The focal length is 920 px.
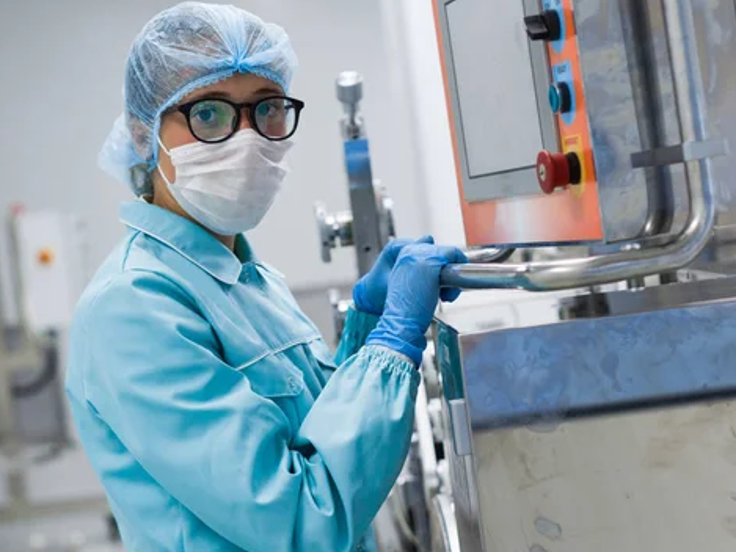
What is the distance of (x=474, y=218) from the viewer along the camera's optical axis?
1.34m

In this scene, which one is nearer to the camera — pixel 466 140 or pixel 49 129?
pixel 466 140

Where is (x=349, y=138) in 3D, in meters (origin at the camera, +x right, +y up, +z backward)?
(-0.03, 0.25, -1.69)

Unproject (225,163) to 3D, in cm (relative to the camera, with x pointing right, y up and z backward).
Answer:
(-16, 13, -107)

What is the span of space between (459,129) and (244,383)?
566 millimetres

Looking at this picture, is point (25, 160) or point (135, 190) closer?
point (135, 190)

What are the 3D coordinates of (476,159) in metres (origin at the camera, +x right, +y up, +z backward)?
(0.15, 0.16, -1.26)

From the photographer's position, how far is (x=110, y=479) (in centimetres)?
101

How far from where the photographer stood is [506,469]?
83cm

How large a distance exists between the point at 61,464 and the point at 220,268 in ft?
12.3

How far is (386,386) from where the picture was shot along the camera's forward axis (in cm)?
92

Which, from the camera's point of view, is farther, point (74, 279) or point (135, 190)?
point (74, 279)

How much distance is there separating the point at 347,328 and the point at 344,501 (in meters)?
0.40

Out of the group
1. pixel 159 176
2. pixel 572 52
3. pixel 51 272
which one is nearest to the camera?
pixel 572 52

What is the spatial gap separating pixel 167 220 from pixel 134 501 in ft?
1.05

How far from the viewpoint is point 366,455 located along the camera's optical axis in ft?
2.94

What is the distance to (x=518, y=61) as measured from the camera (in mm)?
1074

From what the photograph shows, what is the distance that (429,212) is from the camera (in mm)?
2845

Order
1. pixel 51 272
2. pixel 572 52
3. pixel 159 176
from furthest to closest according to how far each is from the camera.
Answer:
pixel 51 272
pixel 159 176
pixel 572 52

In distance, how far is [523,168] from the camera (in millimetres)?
1111

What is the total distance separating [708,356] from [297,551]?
0.43 metres

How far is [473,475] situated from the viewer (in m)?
0.85

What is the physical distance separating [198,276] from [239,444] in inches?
9.5
